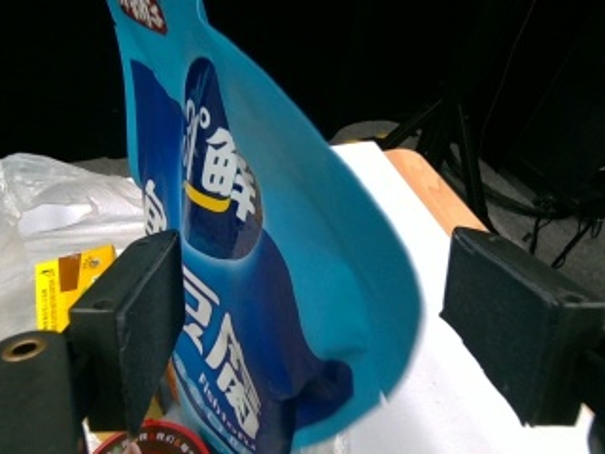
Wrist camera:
* **farther target (pixel (373, 339), pixel (89, 180)):** Pixel (89, 180)
* **pixel (411, 333) to pixel (135, 339) straight line:** 46 millimeters
* **pixel (23, 284) range from camera:** 276 millimeters
* **further back: pixel (411, 333) or pixel (543, 156):** Pixel (543, 156)
* **depth of pixel (507, 256):** 84 millimeters
